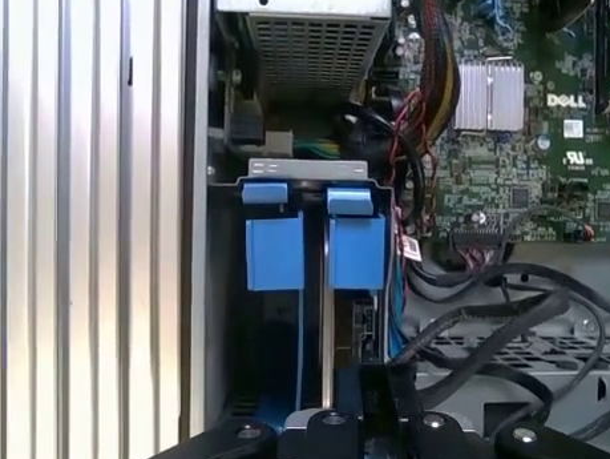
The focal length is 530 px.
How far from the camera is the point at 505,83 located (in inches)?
12.77

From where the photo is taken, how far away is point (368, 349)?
0.668 feet

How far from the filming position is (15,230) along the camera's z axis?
338 mm

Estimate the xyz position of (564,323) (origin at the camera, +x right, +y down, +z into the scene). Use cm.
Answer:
(17.6, 6.4, 34.8)

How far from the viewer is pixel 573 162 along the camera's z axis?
336mm

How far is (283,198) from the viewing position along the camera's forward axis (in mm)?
191

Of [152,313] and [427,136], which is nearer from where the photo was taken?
[427,136]

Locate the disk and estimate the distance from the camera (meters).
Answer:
(327,298), 0.201 meters

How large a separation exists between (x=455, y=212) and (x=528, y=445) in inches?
9.95

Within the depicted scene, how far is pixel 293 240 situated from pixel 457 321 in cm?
17.9

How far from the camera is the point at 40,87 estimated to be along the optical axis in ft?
1.115

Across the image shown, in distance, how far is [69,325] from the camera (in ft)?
1.115

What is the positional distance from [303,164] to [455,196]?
169 mm

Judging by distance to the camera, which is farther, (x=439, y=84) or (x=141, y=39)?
(x=141, y=39)

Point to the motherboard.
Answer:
(594, 100)

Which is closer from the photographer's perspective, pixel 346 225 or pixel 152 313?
pixel 346 225

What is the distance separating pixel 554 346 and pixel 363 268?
0.594 ft

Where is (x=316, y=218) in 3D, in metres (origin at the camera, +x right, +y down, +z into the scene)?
(0.005, -0.004, 0.206)

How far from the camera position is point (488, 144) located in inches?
13.13
